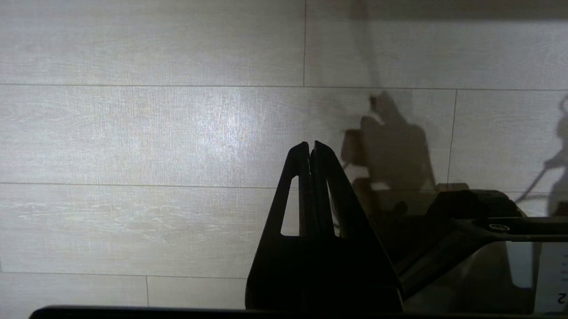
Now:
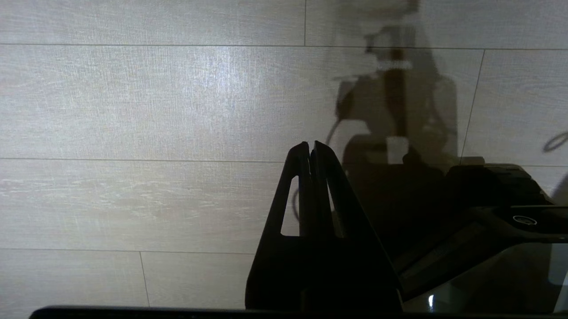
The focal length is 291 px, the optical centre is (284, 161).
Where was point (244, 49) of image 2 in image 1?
[252, 89]
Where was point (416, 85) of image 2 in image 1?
[401, 119]
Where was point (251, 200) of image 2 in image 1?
[255, 224]
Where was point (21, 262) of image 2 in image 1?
[29, 287]
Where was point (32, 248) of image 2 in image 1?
[43, 272]
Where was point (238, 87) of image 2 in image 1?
[246, 120]
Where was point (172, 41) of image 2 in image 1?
[192, 82]
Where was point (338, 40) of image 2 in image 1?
[332, 82]
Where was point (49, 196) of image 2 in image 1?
[67, 220]
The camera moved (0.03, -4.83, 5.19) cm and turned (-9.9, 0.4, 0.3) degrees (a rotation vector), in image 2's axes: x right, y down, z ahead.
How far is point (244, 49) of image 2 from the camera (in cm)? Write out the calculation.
Same point in image 1: (252, 89)
Lens distortion: small
Corrected for the turn = (252, 89) rotated by (9.9, -0.4, -0.3) degrees = (247, 33)
Shift in y = 33 - 49 = -16 px
Pixels from centre = 33 - 161 = -128 px
Depth = (focal length * move down - pixels from centre * move ahead) / shift = (291 * (-4.83) - (-128) * 5.19) / (-16) = (-1405.53 - (-664.32)) / (-16) = -741.21 / (-16) = 46.3 cm
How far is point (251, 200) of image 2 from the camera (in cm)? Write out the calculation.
Same point in image 1: (255, 224)
Lens distortion: small
Corrected for the turn = (255, 224) rotated by (9.9, -0.4, -0.3) degrees = (254, 173)
Shift in y = 173 - 200 = -27 px
Pixels from centre = 173 - 161 = 12 px
Depth = (focal length * move down - pixels from centre * move ahead) / shift = (291 * (-4.83) - 12 * 5.19) / (-27) = (-1405.53 - 62.28) / (-27) = -1467.81 / (-27) = 54.4 cm
